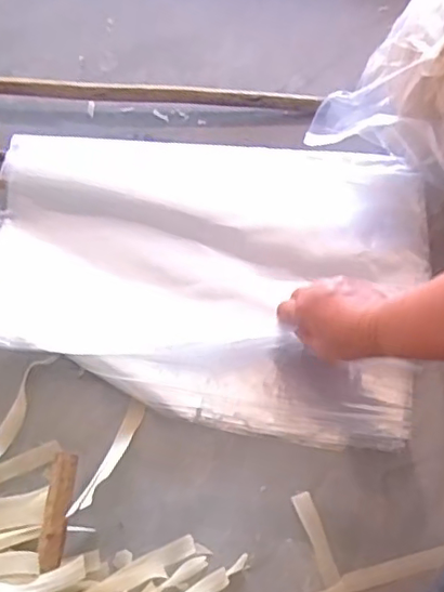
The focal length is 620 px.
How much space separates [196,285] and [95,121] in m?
0.269

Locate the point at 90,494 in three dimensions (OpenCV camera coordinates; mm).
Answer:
(-112, 170, 520)

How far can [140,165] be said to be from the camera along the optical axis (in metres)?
0.723

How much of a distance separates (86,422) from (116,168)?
0.945 ft

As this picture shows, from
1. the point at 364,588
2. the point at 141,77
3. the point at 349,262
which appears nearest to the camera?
the point at 364,588

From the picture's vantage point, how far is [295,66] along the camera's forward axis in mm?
819

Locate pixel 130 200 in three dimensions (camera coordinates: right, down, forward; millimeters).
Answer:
(-97, -100, 699)

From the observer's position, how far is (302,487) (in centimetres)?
56.6

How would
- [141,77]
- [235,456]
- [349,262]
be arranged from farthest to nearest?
[141,77] → [349,262] → [235,456]

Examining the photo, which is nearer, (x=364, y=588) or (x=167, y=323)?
(x=364, y=588)

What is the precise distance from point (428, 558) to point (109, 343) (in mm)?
363

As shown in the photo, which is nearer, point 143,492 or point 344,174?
point 143,492

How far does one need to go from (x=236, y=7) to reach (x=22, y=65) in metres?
0.291

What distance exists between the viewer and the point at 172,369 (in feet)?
1.985

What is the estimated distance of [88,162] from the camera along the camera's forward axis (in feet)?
2.361

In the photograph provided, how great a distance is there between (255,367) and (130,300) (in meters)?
0.148

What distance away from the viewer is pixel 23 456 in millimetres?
577

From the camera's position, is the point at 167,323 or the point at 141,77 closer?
the point at 167,323

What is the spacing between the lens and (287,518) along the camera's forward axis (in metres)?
0.551

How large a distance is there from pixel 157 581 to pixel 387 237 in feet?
1.413

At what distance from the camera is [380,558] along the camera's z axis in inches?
21.10

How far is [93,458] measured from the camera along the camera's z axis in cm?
58.6

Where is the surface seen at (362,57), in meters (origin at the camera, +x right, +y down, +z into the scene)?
(0.182, -0.301, 0.824)
